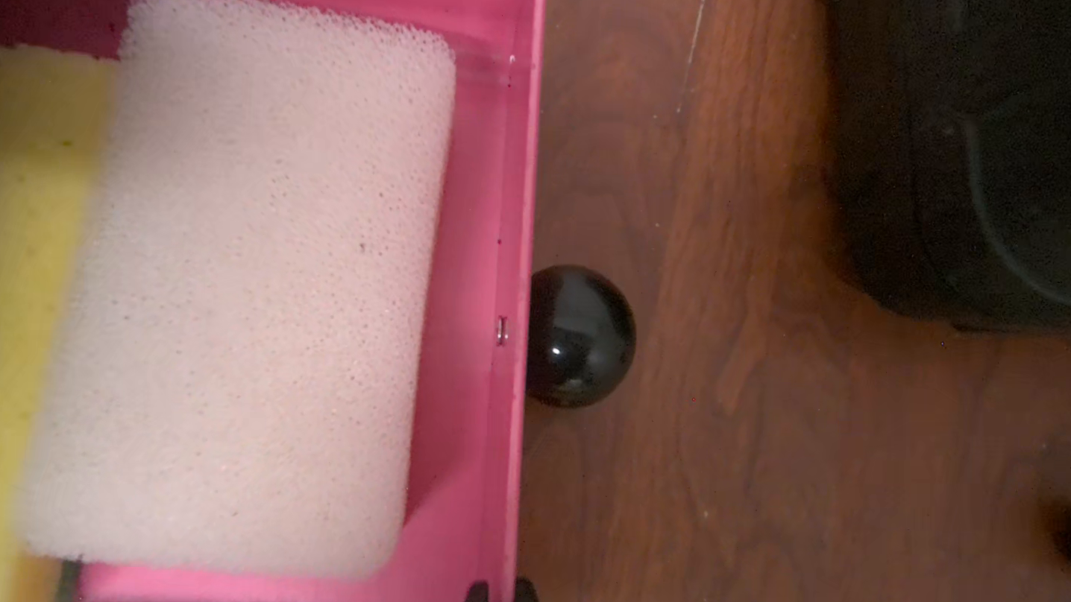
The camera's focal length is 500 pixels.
gripper aperture needed for the pale sponge at (227, 416) (inches)? Digits only.
2.9

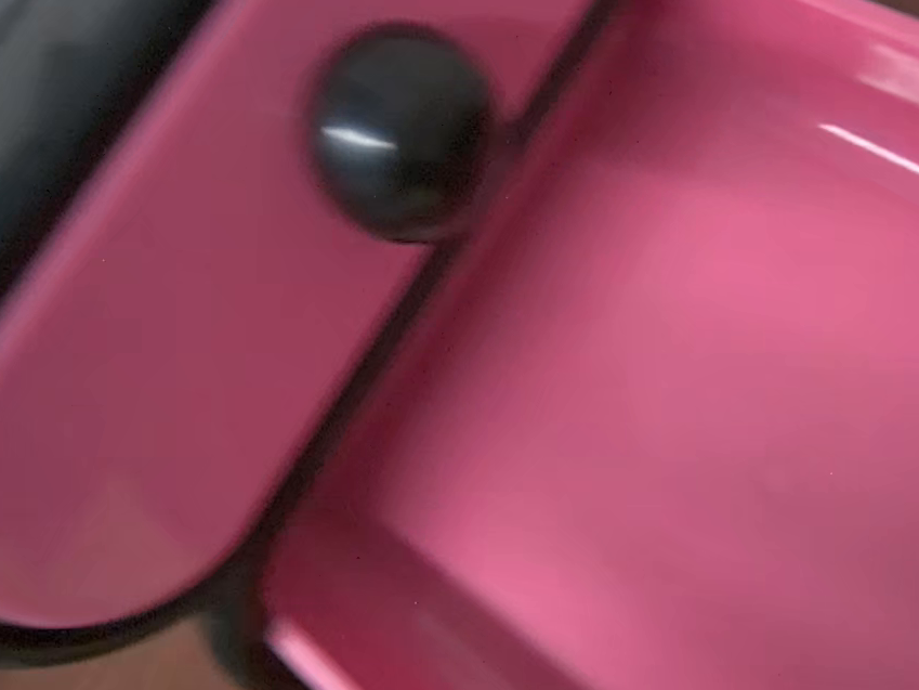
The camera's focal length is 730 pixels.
gripper aperture needed for the black knob (inches)? Digits only.
1.0

